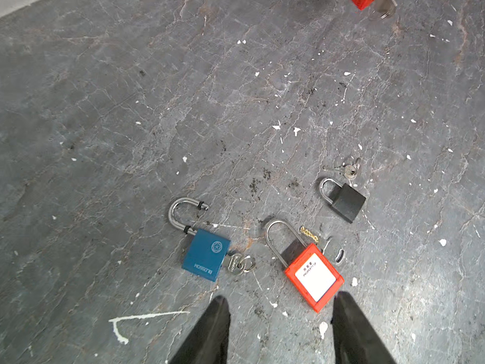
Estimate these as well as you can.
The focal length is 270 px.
[request] Is a small rightward camera yaw a good way to centre the small black padlock seen at column 349, row 200?
[reply] yes
[request] Pushing the small black padlock seen at column 349, row 200 from its left side in the image, would it travel toward the middle or the edge of the photo?
[reply] the edge
[request] Splitting the picture with one vertical line so the blue padlock seen at column 209, row 247 and the short red padlock seen at column 312, row 275 land on different sides, which side gets the blue padlock seen at column 209, row 247: right or left?
[reply] left
[request] Would it be wrong to deny that the short red padlock seen at column 312, row 275 is to the right of the blue padlock seen at column 209, row 247, from the camera's perspective?
[reply] yes
[request] Printing this photo line by line beginning at the top, would the short red padlock seen at column 312, row 275 start printing later than the small black padlock seen at column 349, row 200?
[reply] yes
